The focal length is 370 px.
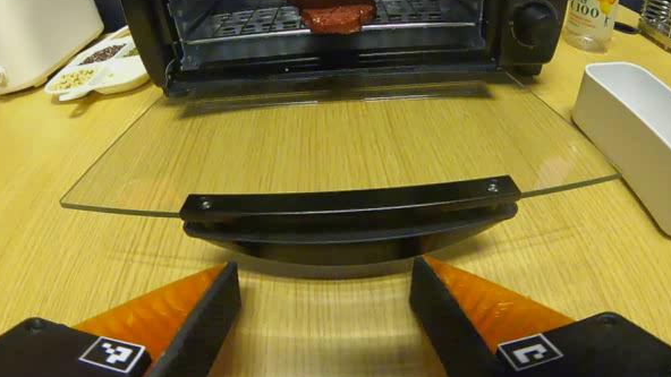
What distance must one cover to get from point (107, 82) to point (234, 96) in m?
0.15

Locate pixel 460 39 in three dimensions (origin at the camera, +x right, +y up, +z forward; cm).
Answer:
(9.6, 12.4, 23.9)

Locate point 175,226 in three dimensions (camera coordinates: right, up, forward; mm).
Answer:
(-88, -28, 187)

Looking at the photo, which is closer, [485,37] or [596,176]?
[596,176]

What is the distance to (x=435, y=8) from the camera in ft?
0.89

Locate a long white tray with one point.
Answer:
(661, 144)

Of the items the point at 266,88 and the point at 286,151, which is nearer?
the point at 286,151

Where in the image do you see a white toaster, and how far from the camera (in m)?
(26, 23), 0.265 m

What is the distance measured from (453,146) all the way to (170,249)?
18.0cm

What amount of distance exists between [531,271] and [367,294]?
0.08m

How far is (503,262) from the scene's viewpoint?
157mm

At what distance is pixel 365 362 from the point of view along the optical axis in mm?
131

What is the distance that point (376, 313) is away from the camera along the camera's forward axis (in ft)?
0.49

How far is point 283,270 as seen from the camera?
16.7cm

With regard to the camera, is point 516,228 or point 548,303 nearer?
point 548,303

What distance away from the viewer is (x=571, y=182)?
0.607 feet

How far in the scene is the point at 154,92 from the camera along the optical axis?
0.30 metres

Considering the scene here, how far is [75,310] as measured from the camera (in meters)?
0.14

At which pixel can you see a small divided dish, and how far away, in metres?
(100,70), 0.307 metres

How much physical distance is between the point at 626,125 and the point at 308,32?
229 millimetres
